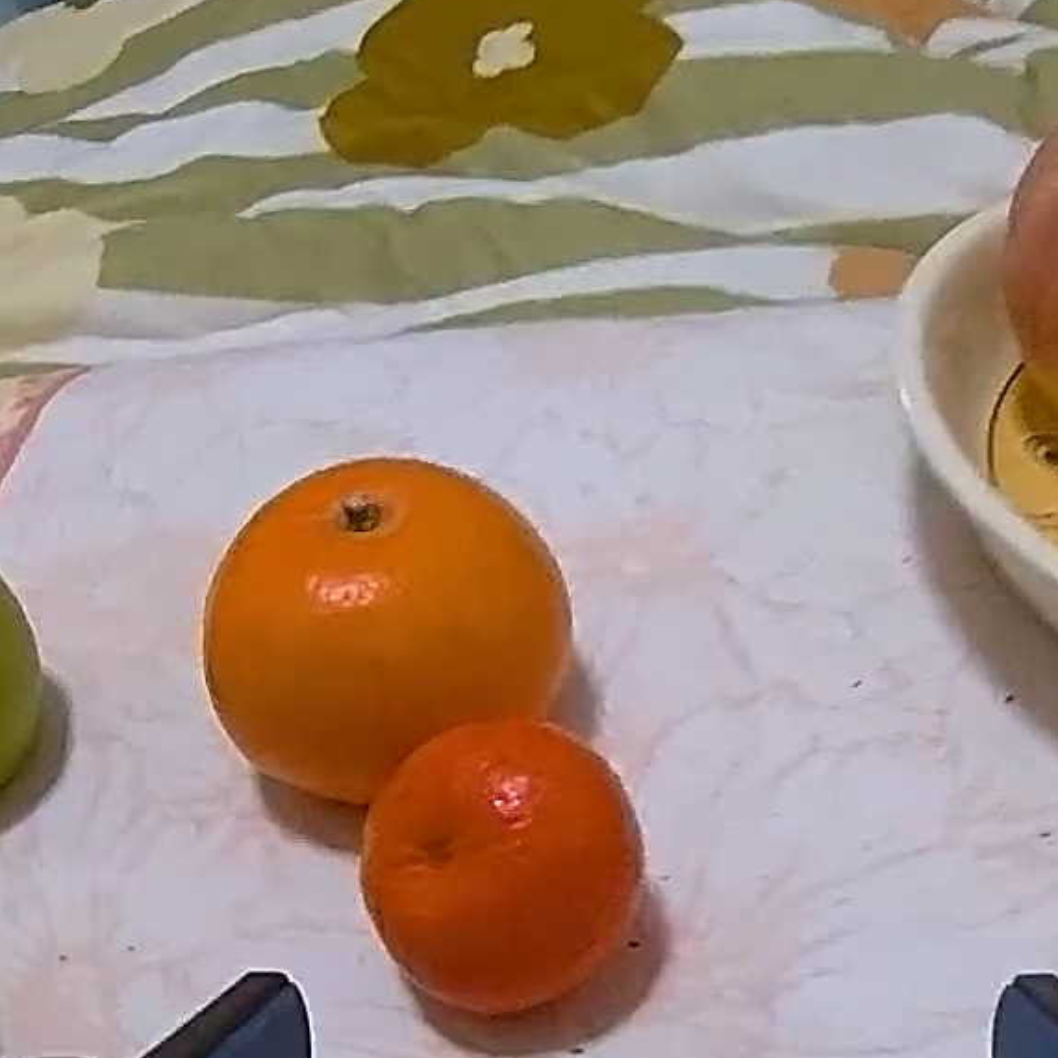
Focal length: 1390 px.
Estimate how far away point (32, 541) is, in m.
0.29
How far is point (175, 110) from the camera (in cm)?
94.5
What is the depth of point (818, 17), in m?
0.82
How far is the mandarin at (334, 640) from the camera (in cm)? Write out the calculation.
True size: about 5.7 cm
Edge pixels: (212, 704), (539, 534)
Size in pixels = sqrt((539 - 212)^2 + (704 - 534)^2) = 369 px
Depth = focal length * true size / size in pixels = 1390 * 5.7 / 369 = 21.5 cm
